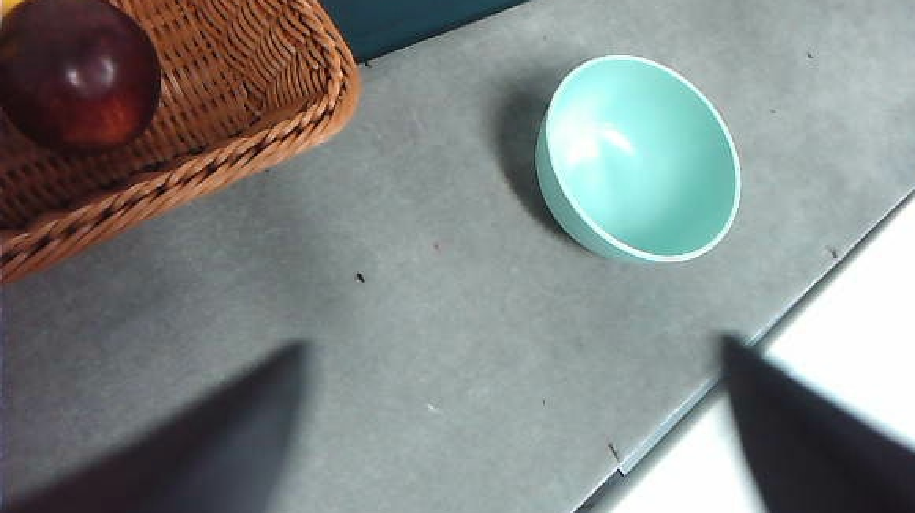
(1) Relative to my gripper, is the brown wicker basket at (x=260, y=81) on the left or the right?
Solution: Left for the brown wicker basket.
(2) I'm aiming for the red apple: left or right from here?
Solution: Left, no doubt.
(3) Please estimate how far the red apple lies ahead of the gripper tips along its pointing axis.
Solution: 17 cm or so.
(4) What's the along-axis gap between the gripper tips and the brown wicker basket?
Solution: 24 cm in the pointing direction.
(5) What's the end-effector-frame vertical offset between the gripper's line and the red apple?
Solution: You need 2 cm up.
